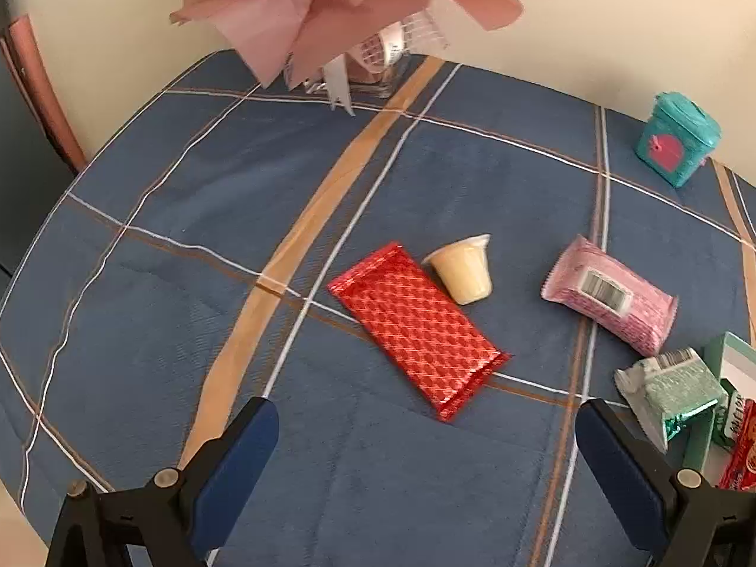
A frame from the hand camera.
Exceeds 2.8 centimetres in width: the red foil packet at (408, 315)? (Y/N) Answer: Y.
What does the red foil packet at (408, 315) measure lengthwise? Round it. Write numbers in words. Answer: Twelve centimetres.
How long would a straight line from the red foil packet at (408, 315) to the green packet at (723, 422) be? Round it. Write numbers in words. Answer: Twenty-six centimetres.
